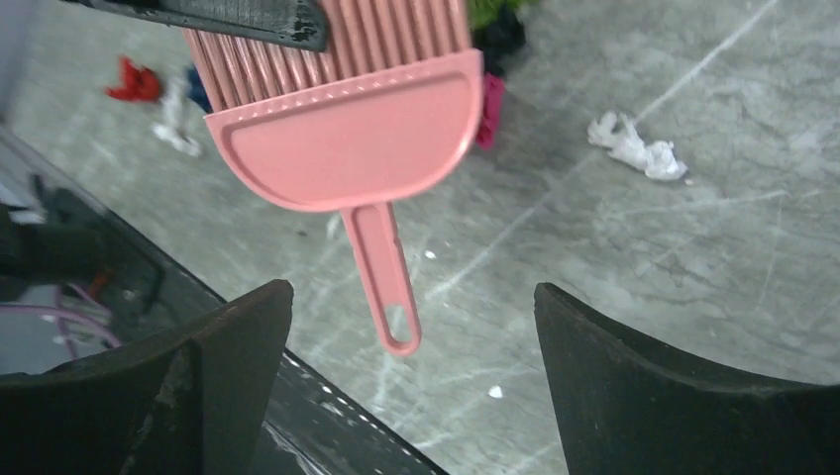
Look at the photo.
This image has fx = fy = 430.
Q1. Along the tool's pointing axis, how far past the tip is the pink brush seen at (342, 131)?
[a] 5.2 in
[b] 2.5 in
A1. [b]

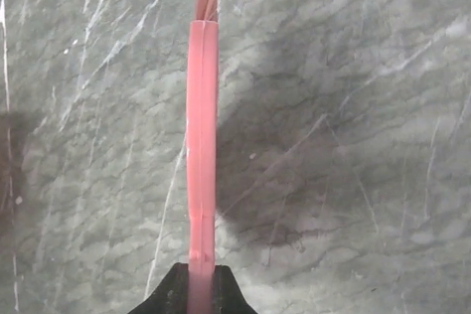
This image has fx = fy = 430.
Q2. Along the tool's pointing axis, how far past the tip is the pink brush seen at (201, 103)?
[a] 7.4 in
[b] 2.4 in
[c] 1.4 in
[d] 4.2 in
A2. [c]

